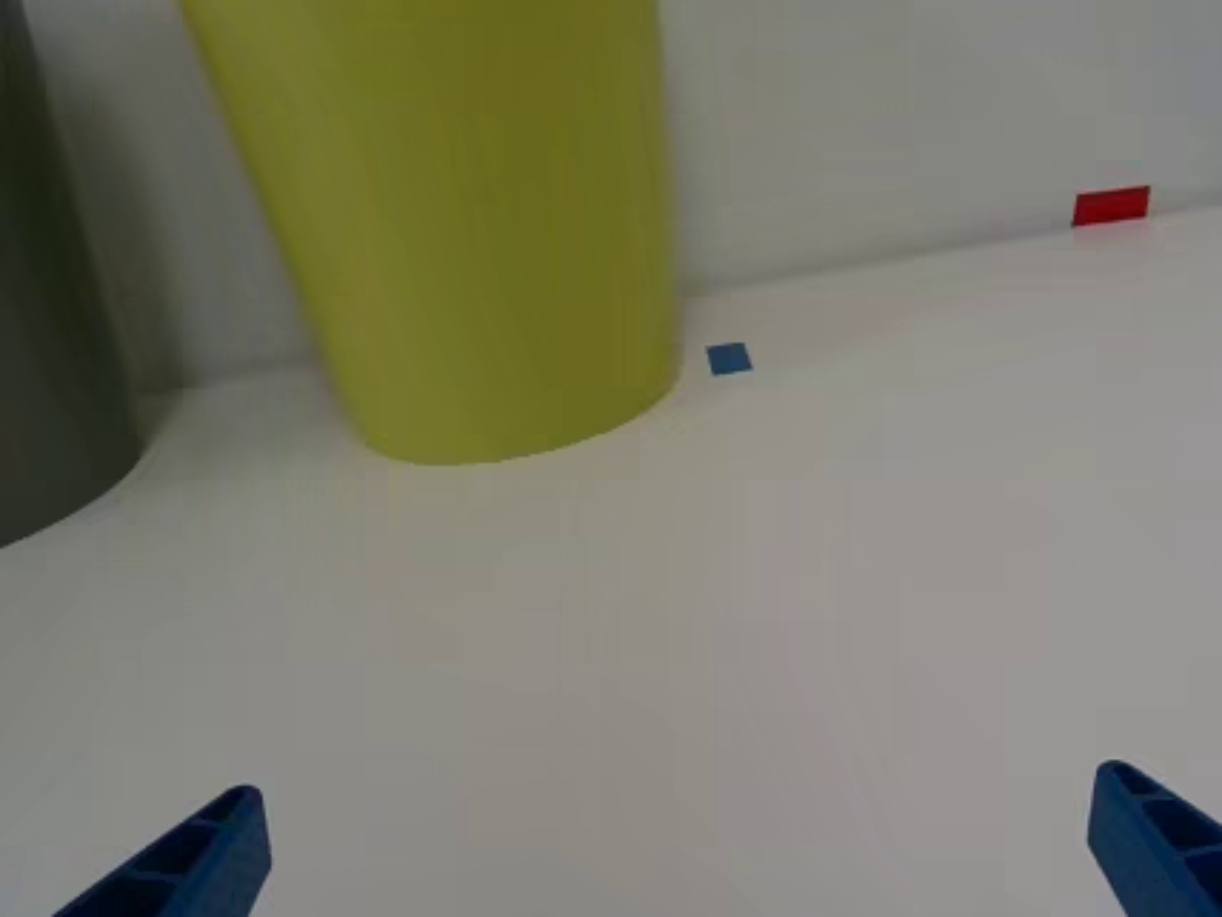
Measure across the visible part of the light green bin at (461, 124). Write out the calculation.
True span ≈ 16.8 cm
Edges: (255, 188), (663, 88)
Span in the image = √((663 - 255)² + (188 - 88)²) = 420 px
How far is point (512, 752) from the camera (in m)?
0.30
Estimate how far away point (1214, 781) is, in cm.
25.8
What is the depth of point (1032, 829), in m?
0.25
